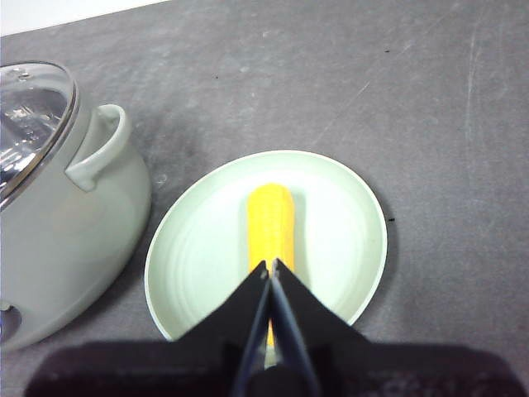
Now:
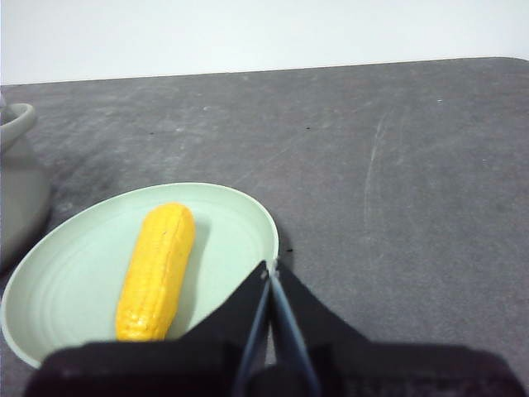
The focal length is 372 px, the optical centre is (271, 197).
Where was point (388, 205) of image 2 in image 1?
[494, 156]
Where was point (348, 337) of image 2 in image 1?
on the gripper
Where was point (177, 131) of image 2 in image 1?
[242, 71]
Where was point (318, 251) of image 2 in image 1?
[422, 219]
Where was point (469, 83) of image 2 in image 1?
out of view
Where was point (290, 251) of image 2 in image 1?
[392, 220]
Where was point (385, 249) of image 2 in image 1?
[496, 213]
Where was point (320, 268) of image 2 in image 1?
[427, 239]
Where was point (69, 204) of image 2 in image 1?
[164, 176]
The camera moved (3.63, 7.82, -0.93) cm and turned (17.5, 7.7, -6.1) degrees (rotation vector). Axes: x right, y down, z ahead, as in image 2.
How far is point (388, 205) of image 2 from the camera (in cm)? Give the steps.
Same point in image 1: (494, 156)
Lens distortion: small
With the camera's turn undone = (494, 156) rotated by (-17.5, -7.7, 6.1) degrees = (432, 290)
Disparity in y = 290 - 205 = 85 px
Pixels from centre = 290 - 197 = 93 px
Depth = (focal length * move down - pixels from centre * move ahead) / disparity = (372 * 7.82 - 93 * (-0.93)) / 85 = (2909.04 - (-86.49)) / 85 = 2995.53 / 85 = 35.2 cm
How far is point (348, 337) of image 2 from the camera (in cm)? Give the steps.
Same point in image 1: it moves with the camera, so can't triangulate
Depth by eye: about 8.1 cm
